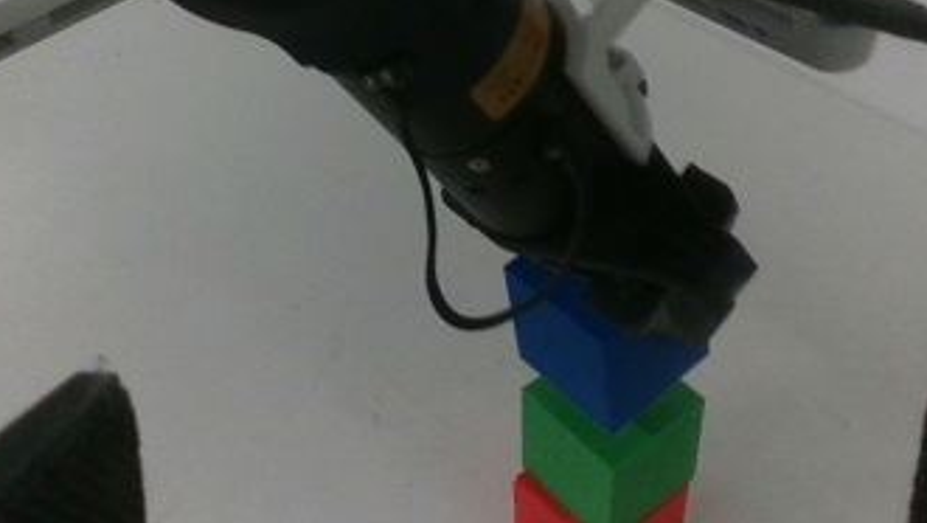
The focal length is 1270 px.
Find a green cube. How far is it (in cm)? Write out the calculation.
Position in the image: (610, 473)
Endpoints: (523, 459), (695, 465)
Span in the image = sqrt((695 - 523)^2 + (465 - 459)^2) = 172 px
Physical span ≈ 6.6 cm
Distance = focal length * physical span / span in the image = 1270 * 6.6 / 172 = 48.7 cm
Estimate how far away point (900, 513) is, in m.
0.565
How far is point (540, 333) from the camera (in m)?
0.436
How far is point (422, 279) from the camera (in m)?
0.678
